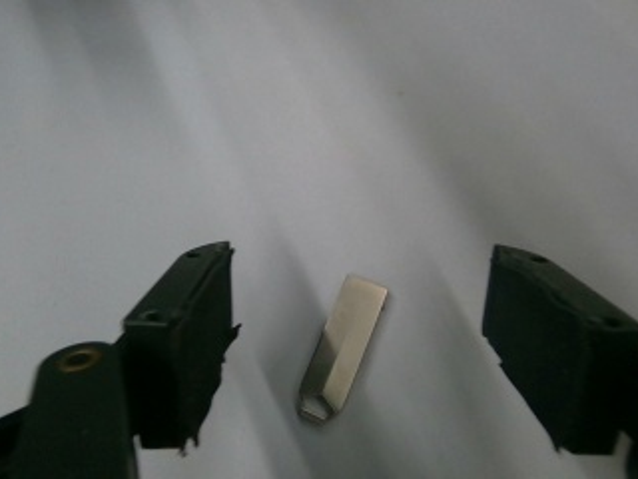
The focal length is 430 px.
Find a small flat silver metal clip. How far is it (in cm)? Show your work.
Location: (347, 346)
Edges: (312, 421), (368, 280)
Size in pixels = √((368 − 312)² + (421 − 280)²) = 152 px
Real size ≈ 3.9 cm
Distance = focal length × real size ÷ size in pixels = 430 × 3.9 ÷ 152 = 11.0 cm
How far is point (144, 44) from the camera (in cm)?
16.3
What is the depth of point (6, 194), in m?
0.144
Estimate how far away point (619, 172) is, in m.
0.127
